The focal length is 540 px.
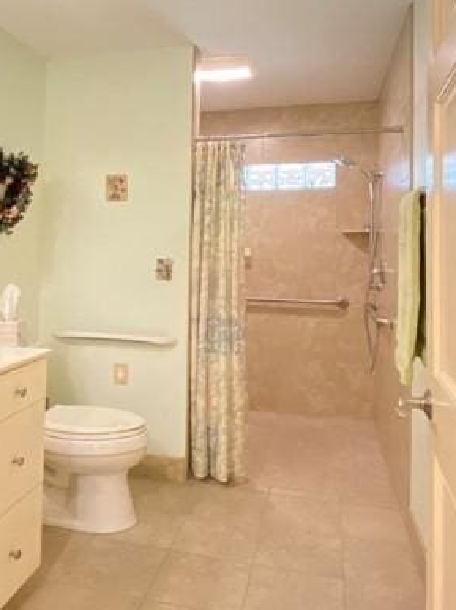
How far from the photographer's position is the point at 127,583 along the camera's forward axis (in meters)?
1.96

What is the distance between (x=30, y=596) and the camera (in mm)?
1832

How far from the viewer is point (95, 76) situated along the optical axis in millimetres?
2889

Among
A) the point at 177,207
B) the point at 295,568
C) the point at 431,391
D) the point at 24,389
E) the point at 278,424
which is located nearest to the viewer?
the point at 431,391

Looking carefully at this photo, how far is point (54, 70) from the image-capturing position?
292 cm

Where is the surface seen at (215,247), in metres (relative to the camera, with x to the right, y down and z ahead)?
(-0.08, -0.31, 2.88)

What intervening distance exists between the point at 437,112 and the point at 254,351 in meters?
3.25

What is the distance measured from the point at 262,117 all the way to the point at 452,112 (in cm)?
332

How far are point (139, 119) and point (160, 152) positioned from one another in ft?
0.72

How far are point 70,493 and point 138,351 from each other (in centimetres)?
82

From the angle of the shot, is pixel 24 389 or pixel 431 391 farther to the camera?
pixel 24 389

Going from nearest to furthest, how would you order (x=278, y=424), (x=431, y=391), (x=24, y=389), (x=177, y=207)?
(x=431, y=391), (x=24, y=389), (x=177, y=207), (x=278, y=424)

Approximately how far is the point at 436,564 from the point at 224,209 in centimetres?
202

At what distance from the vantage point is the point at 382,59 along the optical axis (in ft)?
10.5

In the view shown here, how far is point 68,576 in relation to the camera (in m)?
1.97

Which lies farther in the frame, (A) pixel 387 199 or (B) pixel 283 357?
(B) pixel 283 357

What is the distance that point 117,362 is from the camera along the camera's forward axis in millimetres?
2928

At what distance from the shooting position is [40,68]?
2.86 meters

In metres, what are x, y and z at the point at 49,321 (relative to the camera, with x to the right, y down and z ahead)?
(-1.03, 0.09, 2.99)

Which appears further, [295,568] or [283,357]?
[283,357]

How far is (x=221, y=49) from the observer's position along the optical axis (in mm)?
2912

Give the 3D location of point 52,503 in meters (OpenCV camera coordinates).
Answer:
(-0.82, 0.91, 2.45)

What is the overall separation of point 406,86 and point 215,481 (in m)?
2.18
